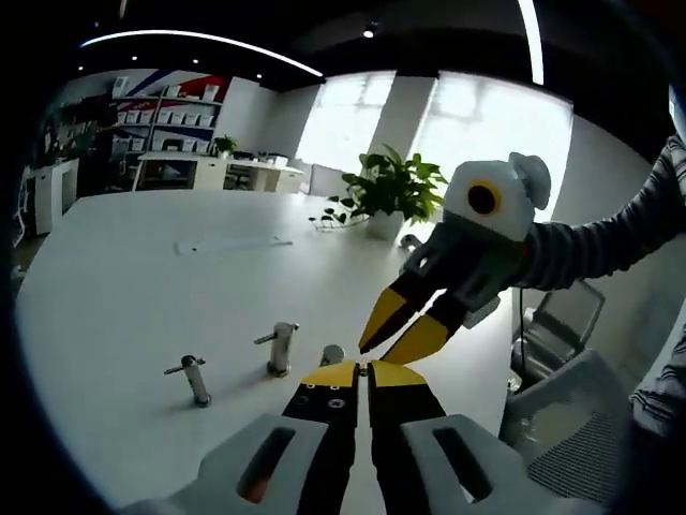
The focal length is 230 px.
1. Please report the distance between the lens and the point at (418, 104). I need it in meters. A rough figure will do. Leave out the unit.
2.32
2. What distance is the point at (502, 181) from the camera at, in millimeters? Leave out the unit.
127
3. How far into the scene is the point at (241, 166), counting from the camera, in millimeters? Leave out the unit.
3524
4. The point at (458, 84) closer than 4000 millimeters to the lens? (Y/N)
Y
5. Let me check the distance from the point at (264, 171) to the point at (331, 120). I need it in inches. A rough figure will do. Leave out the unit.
61
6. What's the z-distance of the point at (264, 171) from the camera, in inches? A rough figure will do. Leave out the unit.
122
